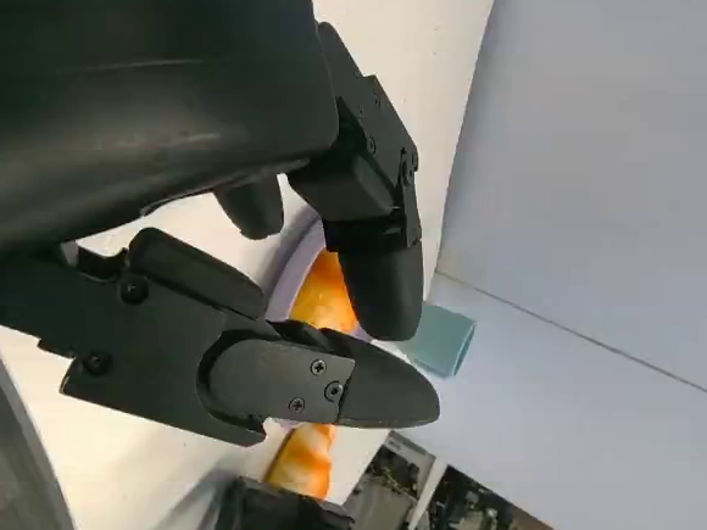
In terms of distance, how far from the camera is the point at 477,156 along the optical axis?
56.9 centimetres

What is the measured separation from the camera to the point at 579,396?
2.049 ft

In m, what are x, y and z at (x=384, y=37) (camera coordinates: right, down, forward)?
(0.022, -0.159, 0.333)

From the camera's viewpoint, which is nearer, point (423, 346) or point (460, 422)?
point (423, 346)

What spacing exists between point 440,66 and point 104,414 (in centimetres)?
38.7

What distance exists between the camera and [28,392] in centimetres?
19.3

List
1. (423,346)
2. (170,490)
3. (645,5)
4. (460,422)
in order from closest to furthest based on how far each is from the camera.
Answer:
1. (170,490)
2. (645,5)
3. (423,346)
4. (460,422)

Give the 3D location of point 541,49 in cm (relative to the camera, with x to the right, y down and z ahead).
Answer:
(18.9, -21.8, 48.4)

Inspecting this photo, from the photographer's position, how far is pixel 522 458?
28.46 inches

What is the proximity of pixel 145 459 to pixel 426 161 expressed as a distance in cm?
37.0

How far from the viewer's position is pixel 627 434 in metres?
0.608

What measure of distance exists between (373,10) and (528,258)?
0.378 meters

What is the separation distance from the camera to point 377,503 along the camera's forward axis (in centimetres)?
267.1

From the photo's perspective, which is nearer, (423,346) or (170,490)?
(170,490)

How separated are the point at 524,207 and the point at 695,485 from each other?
402 mm

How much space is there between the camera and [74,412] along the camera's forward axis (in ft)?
0.719

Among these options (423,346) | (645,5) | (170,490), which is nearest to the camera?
(170,490)

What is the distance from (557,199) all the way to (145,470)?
1.568ft

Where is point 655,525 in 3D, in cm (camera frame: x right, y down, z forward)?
(40.4, 35.1, 63.9)

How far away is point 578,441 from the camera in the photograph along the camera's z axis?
2.146ft

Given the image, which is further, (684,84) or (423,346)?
(423,346)

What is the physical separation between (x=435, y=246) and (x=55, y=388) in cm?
50.6

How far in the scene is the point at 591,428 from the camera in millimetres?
633
